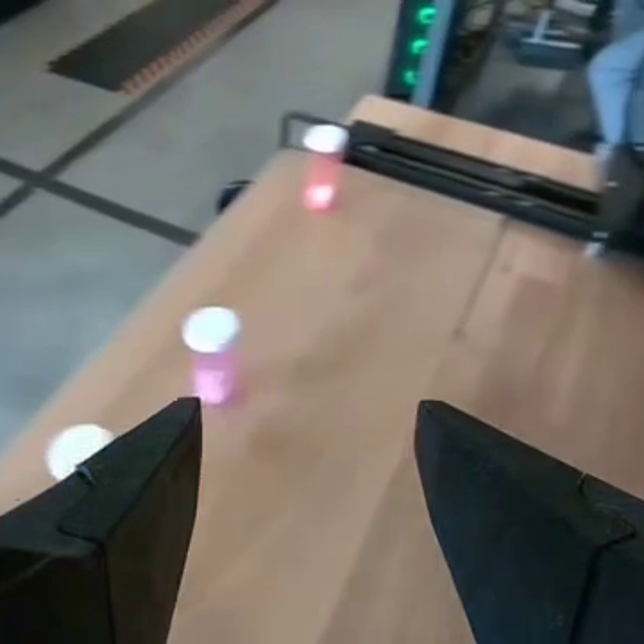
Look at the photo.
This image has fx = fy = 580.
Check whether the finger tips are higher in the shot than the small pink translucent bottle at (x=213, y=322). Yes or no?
no

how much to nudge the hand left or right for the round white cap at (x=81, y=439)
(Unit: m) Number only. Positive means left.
0.094

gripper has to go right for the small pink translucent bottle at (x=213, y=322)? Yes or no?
no

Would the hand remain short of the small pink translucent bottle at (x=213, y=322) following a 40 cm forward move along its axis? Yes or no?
no

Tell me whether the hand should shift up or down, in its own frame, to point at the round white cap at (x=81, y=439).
down

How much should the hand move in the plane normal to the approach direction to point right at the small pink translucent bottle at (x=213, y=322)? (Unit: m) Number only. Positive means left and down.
0.039, 0.047

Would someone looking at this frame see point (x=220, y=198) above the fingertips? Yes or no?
yes

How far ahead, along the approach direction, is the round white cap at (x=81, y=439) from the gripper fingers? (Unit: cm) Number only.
13.0

